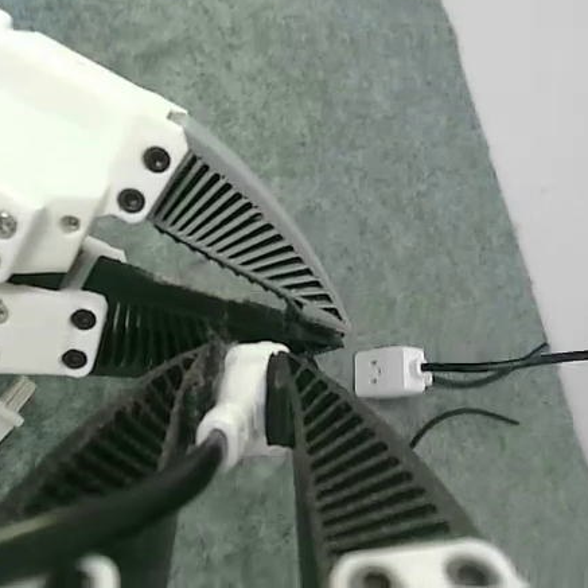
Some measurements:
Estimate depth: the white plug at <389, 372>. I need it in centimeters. 38.2 cm
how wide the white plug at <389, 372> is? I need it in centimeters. 3.2 cm
